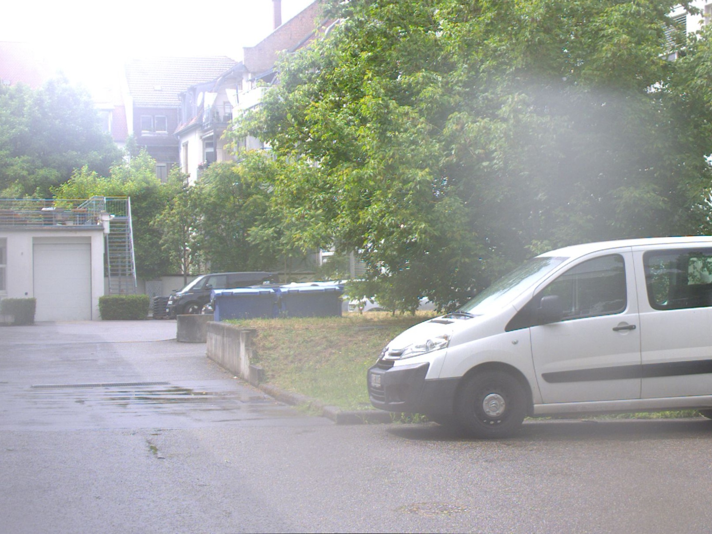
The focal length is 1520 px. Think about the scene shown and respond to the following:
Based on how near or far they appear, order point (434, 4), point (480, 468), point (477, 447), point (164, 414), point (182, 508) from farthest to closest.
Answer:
point (434, 4)
point (164, 414)
point (477, 447)
point (480, 468)
point (182, 508)

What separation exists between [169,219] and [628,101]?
51761 mm

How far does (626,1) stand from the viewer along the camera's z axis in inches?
909

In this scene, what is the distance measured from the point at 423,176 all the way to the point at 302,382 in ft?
11.5

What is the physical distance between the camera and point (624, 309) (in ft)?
47.7

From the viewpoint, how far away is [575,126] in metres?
21.5

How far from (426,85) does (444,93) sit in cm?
142

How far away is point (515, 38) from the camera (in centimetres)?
2294

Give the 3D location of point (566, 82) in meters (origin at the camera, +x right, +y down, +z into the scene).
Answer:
(3.13, -2.72, 22.67)

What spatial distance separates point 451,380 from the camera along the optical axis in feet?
46.8

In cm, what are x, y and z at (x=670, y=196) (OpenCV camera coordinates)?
(442, -98, 2143)

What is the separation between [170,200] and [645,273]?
2512 inches

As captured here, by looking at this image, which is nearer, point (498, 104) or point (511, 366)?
point (511, 366)

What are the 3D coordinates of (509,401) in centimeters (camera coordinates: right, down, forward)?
(144, 125, 1432)

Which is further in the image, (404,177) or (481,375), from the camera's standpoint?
(404,177)

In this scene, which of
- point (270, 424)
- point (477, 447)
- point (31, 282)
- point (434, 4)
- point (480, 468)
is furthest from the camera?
point (31, 282)

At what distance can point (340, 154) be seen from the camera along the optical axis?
86.4ft

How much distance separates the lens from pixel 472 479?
1104 cm

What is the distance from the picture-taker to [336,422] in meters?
16.0

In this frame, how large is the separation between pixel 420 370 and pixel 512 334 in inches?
36.5

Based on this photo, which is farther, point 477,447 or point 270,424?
point 270,424

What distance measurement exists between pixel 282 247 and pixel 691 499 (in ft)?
199

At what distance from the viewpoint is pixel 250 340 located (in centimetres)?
2469
